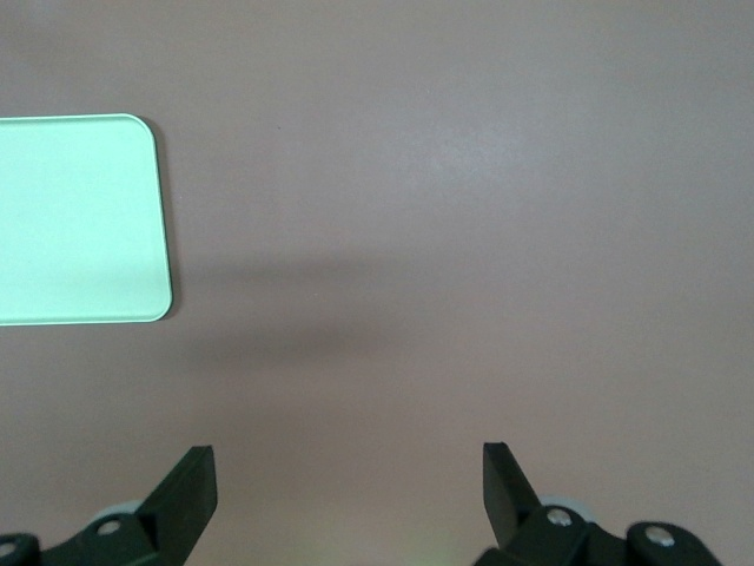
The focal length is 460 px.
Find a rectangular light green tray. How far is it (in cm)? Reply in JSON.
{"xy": [83, 226], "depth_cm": 59.3}
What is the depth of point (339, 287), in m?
0.60
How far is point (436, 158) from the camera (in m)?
0.57
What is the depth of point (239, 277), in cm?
60.5
